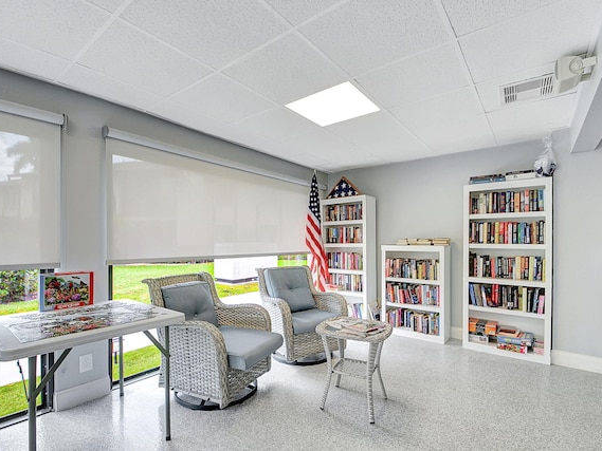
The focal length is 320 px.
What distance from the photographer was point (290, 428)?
2.23 meters

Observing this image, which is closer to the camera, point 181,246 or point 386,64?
point 386,64

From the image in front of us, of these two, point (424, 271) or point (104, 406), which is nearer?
point (104, 406)

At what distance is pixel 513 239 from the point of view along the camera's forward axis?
3749 mm

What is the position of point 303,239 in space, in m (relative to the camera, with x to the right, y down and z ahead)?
(0.02, 0.21, 4.96)

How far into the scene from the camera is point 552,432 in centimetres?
225

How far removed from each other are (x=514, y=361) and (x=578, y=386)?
0.60 meters

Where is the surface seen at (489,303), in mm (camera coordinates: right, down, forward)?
(2222, 927, 3875)

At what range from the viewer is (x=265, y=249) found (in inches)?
169

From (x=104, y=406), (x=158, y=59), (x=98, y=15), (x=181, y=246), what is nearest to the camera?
(x=98, y=15)

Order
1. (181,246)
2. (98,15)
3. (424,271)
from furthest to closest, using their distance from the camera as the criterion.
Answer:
(424,271), (181,246), (98,15)

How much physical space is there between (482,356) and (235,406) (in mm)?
2825

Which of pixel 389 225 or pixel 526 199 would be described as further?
pixel 389 225

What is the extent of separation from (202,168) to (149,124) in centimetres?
67

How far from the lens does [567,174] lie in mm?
3516

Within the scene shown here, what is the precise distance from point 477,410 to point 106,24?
3567 millimetres

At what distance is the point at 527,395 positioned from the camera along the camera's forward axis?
2777 millimetres

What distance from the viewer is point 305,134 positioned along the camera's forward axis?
3484 millimetres

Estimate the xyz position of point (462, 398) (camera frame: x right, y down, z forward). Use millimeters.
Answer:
(1329, 1431, 2689)

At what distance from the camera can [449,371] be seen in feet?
10.7

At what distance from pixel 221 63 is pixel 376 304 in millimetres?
3792

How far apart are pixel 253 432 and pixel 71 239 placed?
2.01m

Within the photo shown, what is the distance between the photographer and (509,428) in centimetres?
228
